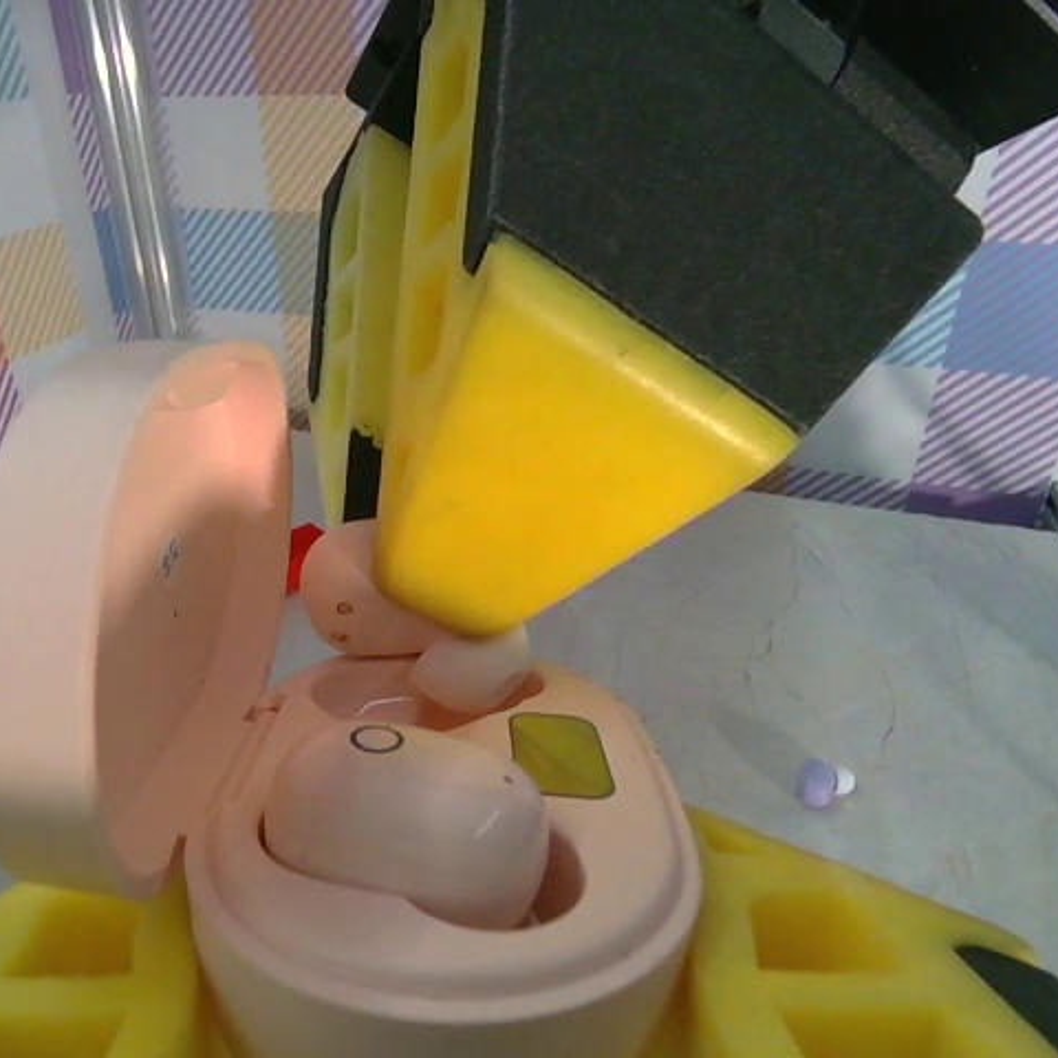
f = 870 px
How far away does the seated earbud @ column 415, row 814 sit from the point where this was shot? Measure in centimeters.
5.9 cm
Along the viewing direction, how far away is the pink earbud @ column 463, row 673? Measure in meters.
0.091 m
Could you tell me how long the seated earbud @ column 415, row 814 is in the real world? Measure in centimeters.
2.0 cm
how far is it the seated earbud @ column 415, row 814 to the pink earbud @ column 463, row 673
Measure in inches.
1.3 in
